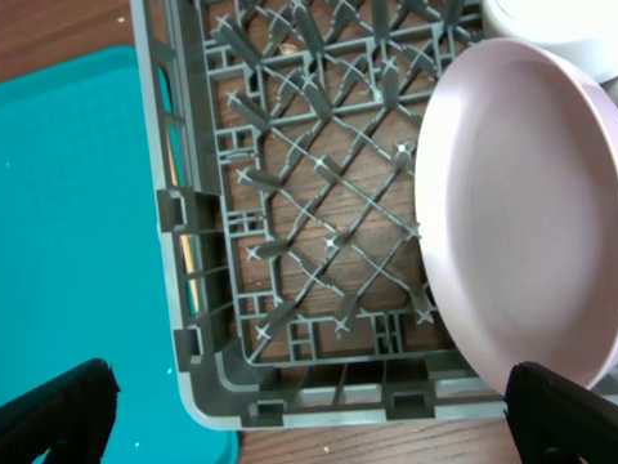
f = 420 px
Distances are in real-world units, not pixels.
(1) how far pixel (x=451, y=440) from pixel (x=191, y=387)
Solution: 8.6 in
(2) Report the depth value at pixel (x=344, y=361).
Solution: 13.7 in
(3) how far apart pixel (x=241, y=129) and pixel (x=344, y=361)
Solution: 8.4 in
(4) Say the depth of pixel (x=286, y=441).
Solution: 14.7 in
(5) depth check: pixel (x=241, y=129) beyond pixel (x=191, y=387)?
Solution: yes
